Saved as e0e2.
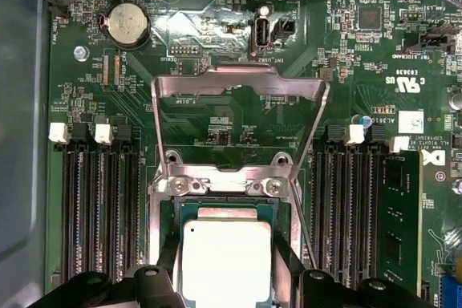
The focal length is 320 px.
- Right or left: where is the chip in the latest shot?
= right
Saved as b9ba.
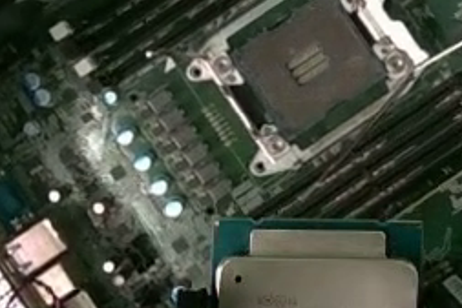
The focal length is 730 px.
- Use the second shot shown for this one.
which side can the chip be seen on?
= right
